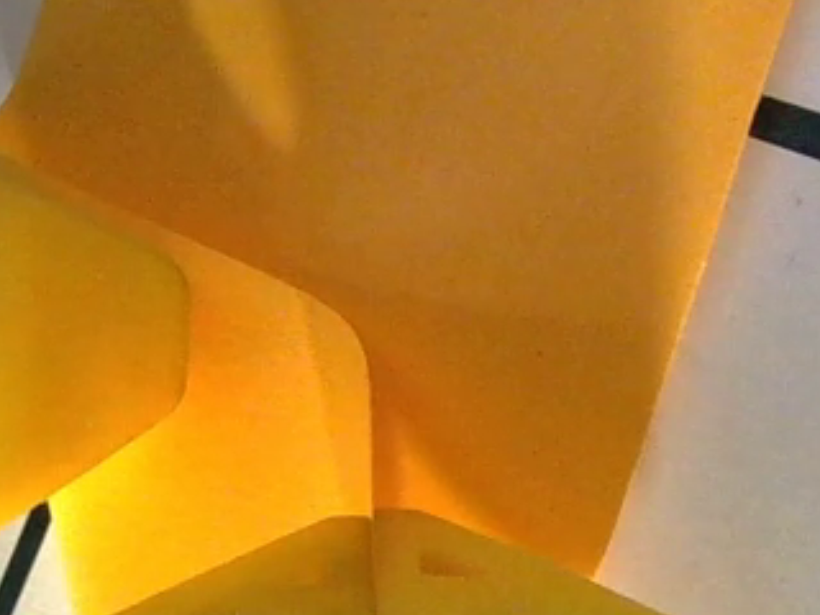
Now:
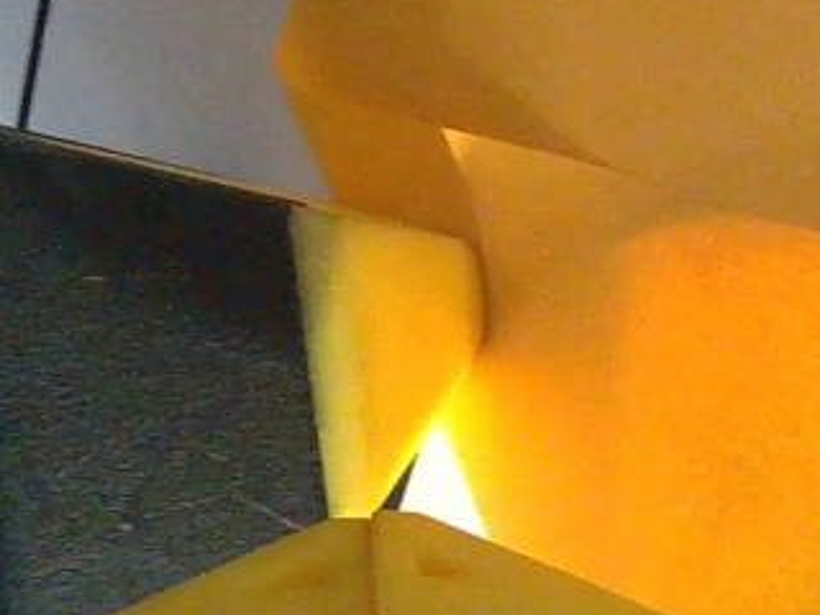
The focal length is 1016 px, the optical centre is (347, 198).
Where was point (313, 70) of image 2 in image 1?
[29, 140]
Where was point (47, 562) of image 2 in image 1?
out of view
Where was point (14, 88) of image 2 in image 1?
out of view
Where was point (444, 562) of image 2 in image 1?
on the gripper
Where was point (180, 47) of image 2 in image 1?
out of view
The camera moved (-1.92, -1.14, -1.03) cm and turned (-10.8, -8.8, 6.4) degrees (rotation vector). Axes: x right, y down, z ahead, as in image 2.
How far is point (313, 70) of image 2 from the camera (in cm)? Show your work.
Same point in image 1: (29, 140)
Lens distortion: small
With the camera's turn undone = (29, 140) rotated by (10.8, 8.8, -6.4) degrees = (173, -24)
Shift in x = 173 − 313 = -140 px
Pixels from centre = 173 − 347 = -174 px
Depth = (focal length × move right − pixels from centre × move ahead) ÷ shift = (1016 × (-1.92) − (-174) × (-1.03)) ÷ (-140) = (-1950.72 − 179.22) ÷ (-140) = -2129.94 ÷ (-140) = 15.2 cm
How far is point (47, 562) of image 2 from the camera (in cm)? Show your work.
Same point in image 1: out of view, so can't triangulate
Estimated depth ≈ 9.6 cm
